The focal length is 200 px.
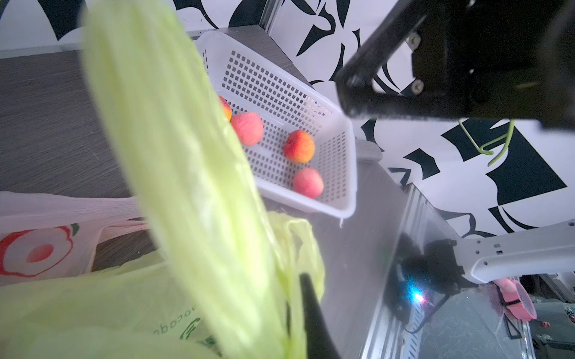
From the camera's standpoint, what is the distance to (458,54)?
95 mm

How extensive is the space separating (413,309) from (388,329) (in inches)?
3.88

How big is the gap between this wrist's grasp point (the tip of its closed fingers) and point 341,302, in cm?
35.5

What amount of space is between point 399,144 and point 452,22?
0.630 metres

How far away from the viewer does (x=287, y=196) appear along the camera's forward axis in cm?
30.1

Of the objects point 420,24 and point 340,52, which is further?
point 340,52

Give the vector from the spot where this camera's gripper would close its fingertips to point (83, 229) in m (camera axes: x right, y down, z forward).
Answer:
(-0.235, 0.009, 0.129)

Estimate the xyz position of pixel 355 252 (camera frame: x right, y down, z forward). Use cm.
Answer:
(13.9, 16.9, 45.3)

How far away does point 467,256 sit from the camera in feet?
1.166

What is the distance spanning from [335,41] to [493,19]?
613mm

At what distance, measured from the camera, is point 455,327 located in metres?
0.503

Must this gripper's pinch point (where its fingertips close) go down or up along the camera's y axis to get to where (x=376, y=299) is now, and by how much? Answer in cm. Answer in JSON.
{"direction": "down", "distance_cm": 20.2}

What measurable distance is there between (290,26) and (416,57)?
27.26 inches

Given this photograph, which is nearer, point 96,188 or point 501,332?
point 96,188

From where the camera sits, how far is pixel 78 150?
0.284 meters

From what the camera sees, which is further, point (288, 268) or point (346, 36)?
point (346, 36)

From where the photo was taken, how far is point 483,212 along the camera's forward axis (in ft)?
2.040

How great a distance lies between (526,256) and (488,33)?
0.379 meters

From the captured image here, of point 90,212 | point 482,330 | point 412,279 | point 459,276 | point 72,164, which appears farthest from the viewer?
point 482,330

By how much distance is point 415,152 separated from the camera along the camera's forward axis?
0.642 m

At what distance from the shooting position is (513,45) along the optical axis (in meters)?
0.083

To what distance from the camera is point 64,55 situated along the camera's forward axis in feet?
1.092

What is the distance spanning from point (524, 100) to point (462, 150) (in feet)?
2.031

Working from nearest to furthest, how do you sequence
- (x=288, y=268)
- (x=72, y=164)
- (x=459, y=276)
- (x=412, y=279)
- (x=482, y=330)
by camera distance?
(x=288, y=268)
(x=72, y=164)
(x=459, y=276)
(x=412, y=279)
(x=482, y=330)

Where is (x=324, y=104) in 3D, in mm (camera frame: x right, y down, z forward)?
(74, -149, 470)

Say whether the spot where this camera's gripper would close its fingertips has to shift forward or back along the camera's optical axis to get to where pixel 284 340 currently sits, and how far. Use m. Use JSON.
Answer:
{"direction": "back", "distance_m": 0.035}

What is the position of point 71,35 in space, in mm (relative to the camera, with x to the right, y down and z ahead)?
(-389, -224, 351)
